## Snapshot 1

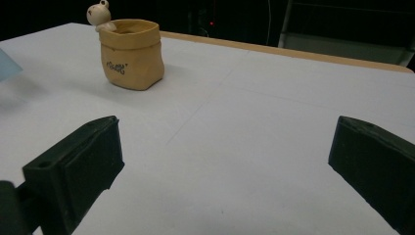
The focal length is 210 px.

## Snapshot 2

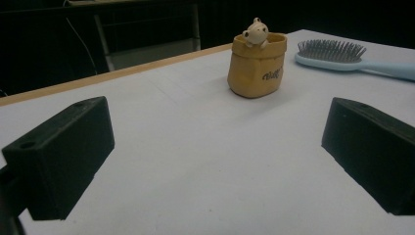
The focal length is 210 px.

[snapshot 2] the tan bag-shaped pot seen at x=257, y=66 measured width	7.4 cm
